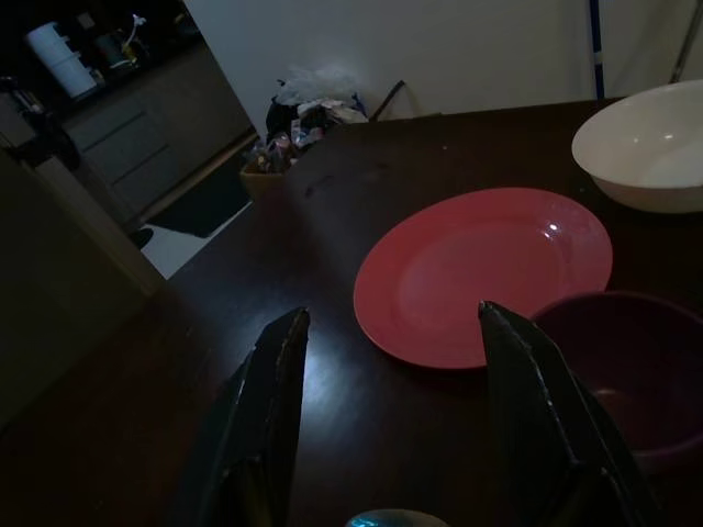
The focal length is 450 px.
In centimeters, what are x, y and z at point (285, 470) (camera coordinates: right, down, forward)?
(-1.2, 3.7, 7.8)

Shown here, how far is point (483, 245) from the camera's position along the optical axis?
1.328 feet

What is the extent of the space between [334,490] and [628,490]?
0.255 metres

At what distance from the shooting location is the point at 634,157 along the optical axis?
0.404 metres

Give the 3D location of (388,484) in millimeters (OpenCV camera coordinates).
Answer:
(22, 138, 273)

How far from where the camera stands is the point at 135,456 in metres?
0.379

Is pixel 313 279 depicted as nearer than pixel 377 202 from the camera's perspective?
Yes

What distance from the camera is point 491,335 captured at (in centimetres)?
10.2

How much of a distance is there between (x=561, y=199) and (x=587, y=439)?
363mm

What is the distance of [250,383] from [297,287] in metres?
0.400

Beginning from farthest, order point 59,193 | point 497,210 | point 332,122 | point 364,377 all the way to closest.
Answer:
point 332,122 > point 59,193 > point 497,210 > point 364,377

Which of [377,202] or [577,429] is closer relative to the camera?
[577,429]

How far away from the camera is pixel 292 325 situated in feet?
0.321

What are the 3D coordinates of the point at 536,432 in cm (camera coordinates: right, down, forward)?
(3.2, 3.0, 7.7)

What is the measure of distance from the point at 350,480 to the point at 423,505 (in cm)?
5.1

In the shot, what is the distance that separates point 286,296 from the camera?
1.544 feet

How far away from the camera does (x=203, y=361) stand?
0.442 m

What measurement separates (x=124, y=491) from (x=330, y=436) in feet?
0.590

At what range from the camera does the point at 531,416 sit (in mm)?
79

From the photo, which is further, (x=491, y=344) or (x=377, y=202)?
(x=377, y=202)

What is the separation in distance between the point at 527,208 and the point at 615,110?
127 mm

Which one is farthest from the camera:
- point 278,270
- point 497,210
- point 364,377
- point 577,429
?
point 278,270

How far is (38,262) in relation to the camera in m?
0.890
